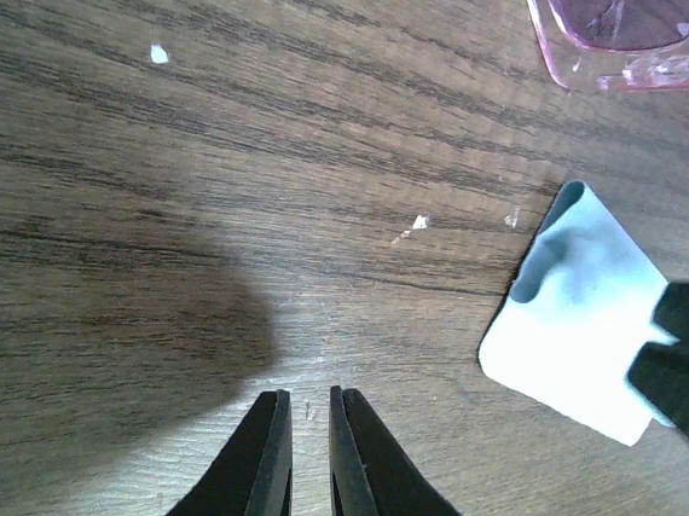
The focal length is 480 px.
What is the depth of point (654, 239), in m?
0.172
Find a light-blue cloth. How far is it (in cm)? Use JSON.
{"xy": [565, 337], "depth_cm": 15.8}
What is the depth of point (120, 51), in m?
0.076
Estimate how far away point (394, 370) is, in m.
0.124
